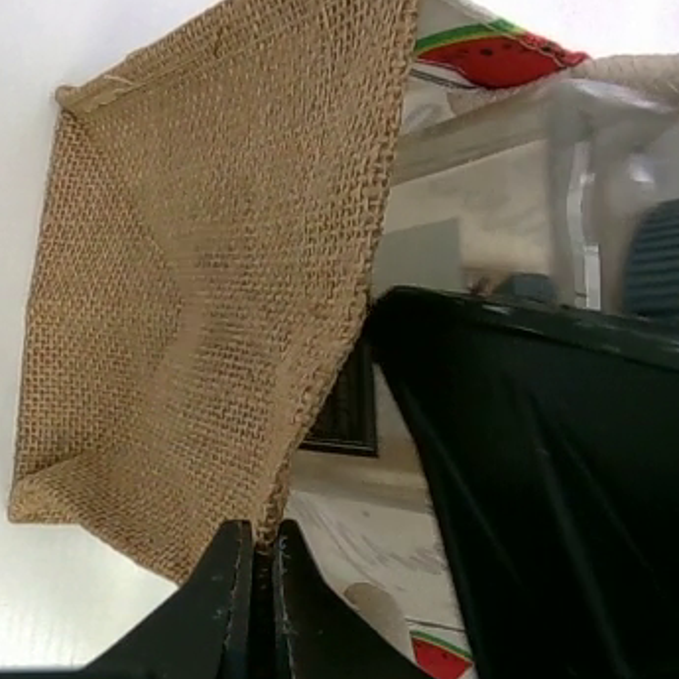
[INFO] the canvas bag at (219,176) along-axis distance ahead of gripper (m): 0.072
